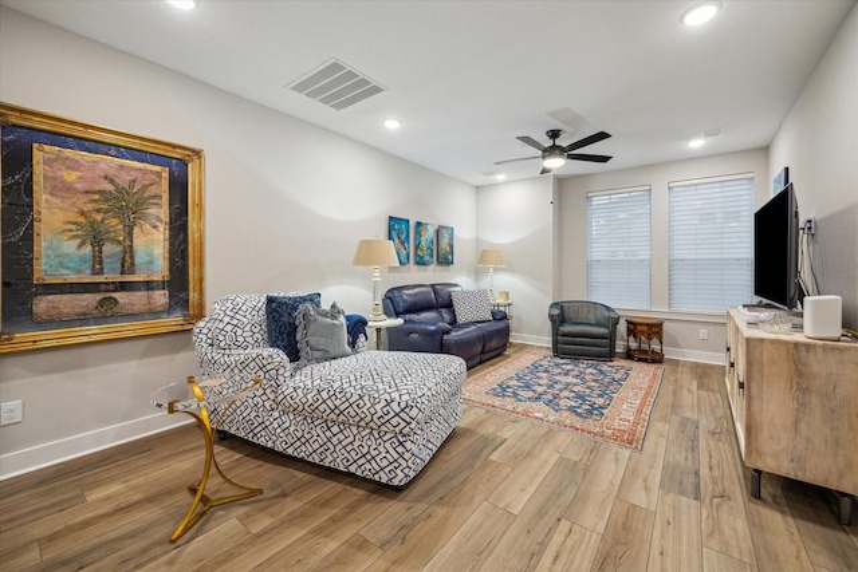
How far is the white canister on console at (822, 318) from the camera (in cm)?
170.1
